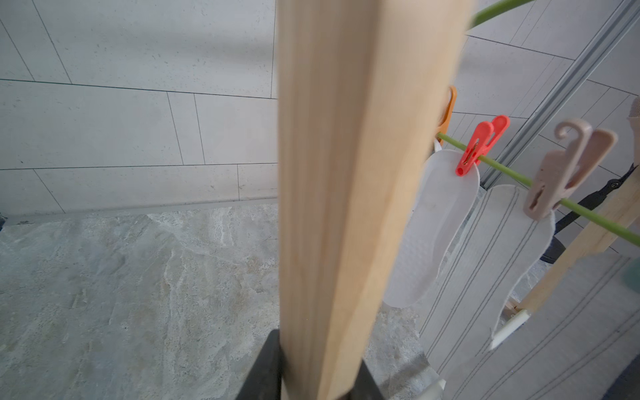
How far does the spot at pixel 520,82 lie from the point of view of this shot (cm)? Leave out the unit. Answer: 52.3
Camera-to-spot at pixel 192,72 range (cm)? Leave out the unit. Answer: 32.7
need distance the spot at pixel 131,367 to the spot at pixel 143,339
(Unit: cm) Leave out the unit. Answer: 2.8
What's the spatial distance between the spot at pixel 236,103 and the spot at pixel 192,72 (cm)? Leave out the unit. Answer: 7.0
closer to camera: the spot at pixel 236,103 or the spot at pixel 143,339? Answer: spot at pixel 143,339
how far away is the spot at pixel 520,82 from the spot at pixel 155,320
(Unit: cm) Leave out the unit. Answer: 84.1
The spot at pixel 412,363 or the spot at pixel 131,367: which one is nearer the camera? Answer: spot at pixel 131,367
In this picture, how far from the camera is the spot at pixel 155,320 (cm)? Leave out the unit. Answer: 29.3
